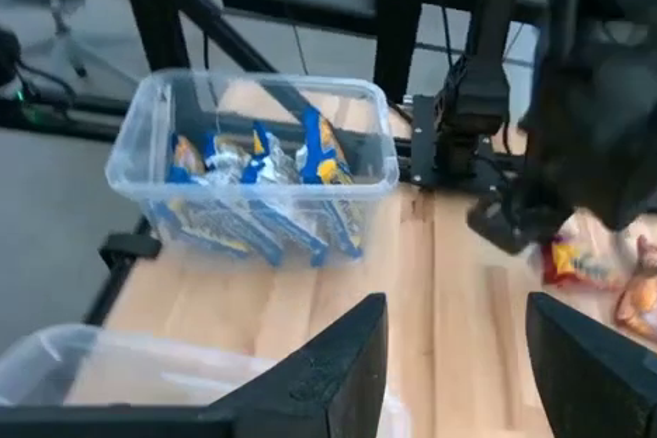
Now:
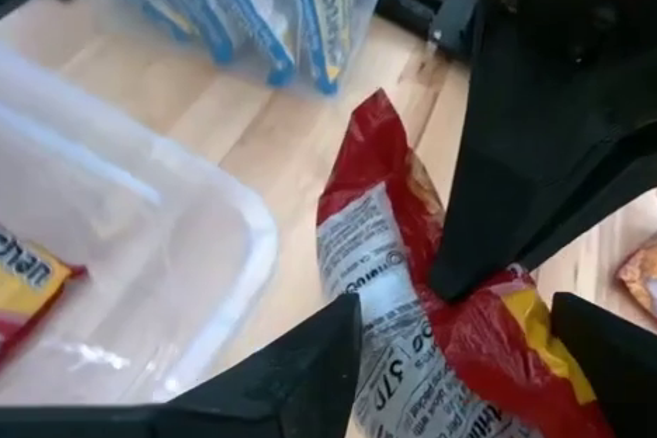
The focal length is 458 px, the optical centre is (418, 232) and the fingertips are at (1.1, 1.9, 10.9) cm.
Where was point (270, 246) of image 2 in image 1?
[405, 430]
